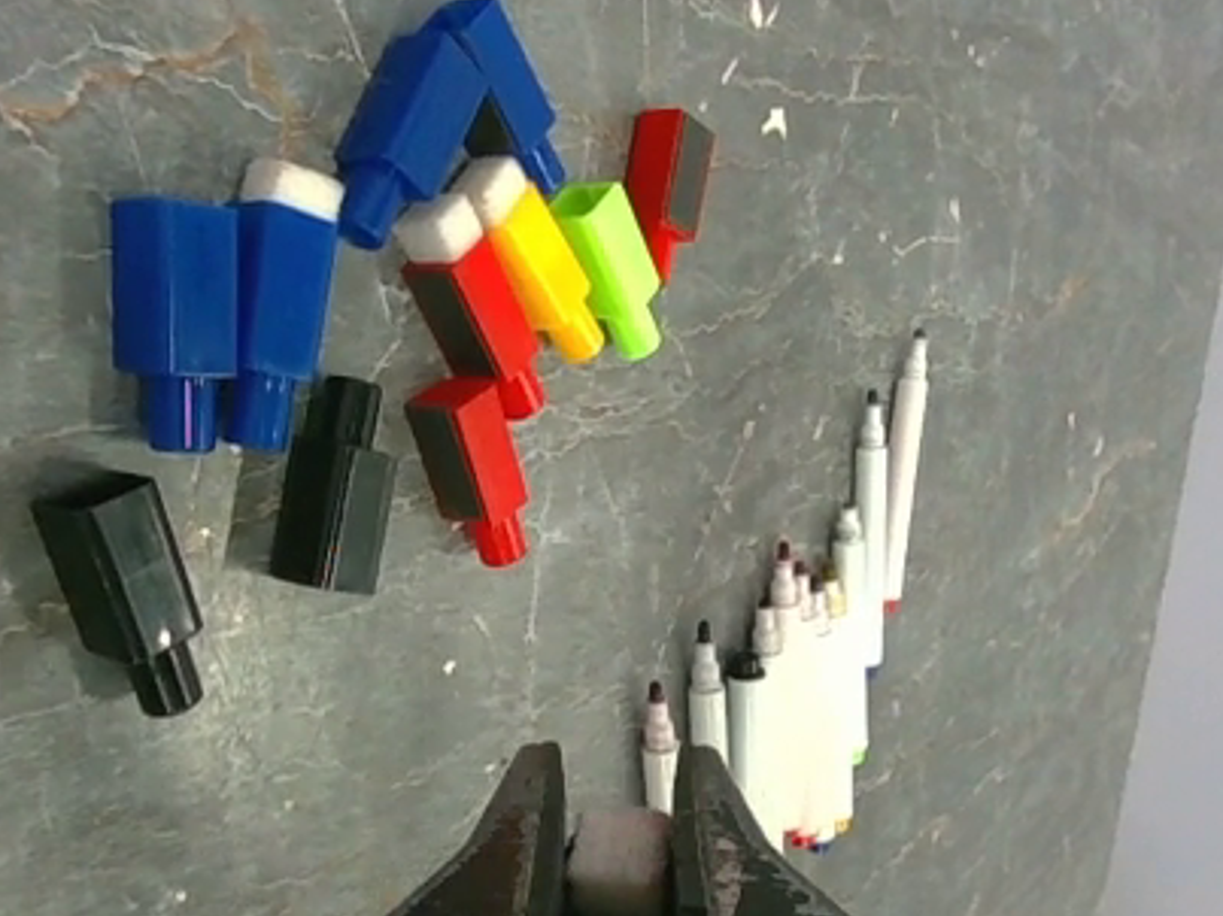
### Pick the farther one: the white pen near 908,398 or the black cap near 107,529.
The white pen, I'd say.

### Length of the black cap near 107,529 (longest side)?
Maybe 34 mm.

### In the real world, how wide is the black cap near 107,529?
That'd be about 16 mm.

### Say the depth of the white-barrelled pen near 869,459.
About 337 mm from the camera.

